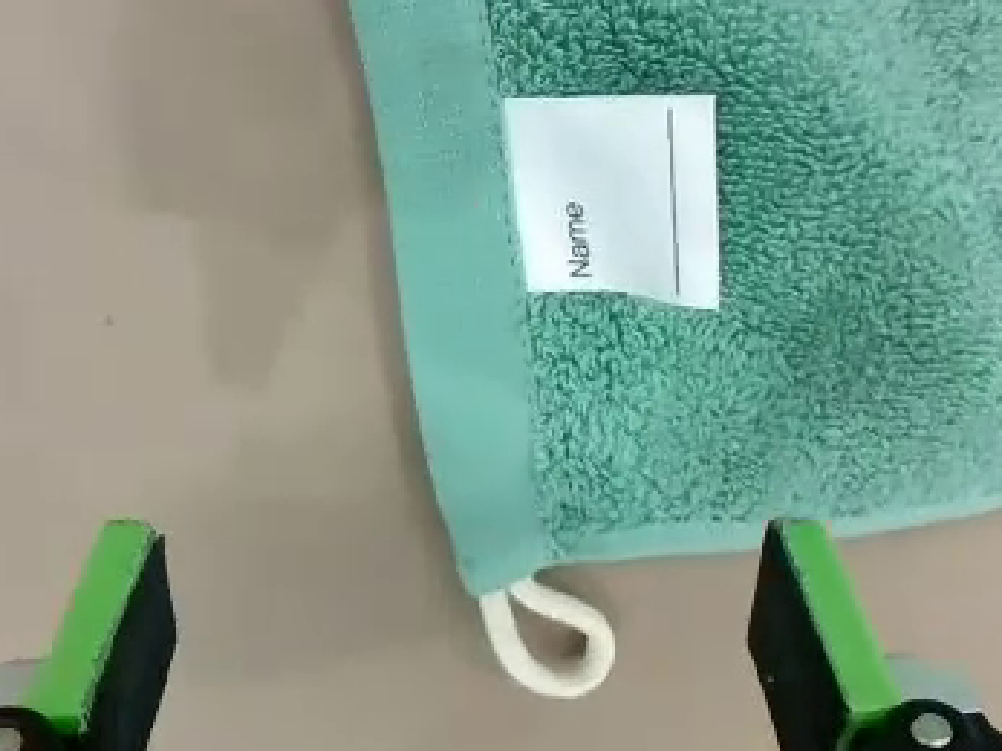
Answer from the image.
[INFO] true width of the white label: 0.03 meters.
